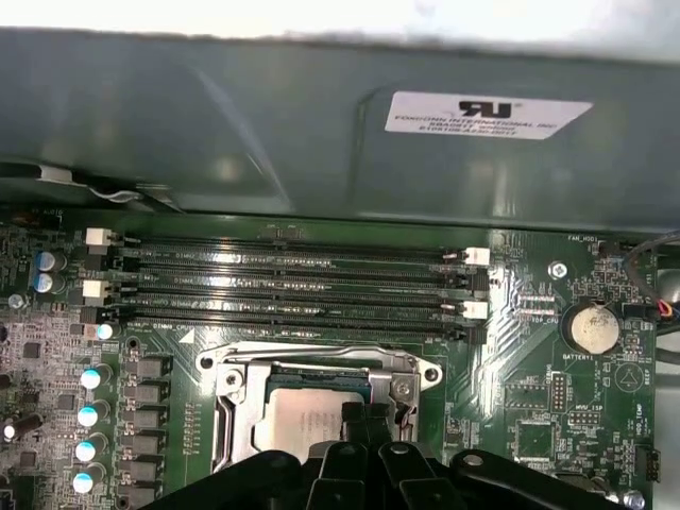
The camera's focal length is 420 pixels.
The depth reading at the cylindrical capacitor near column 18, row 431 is 16.5 centimeters.
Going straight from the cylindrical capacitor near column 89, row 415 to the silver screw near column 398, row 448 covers 12.7 centimeters.
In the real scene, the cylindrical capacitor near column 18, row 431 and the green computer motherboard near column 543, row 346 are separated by 21.6 centimeters, point to point.
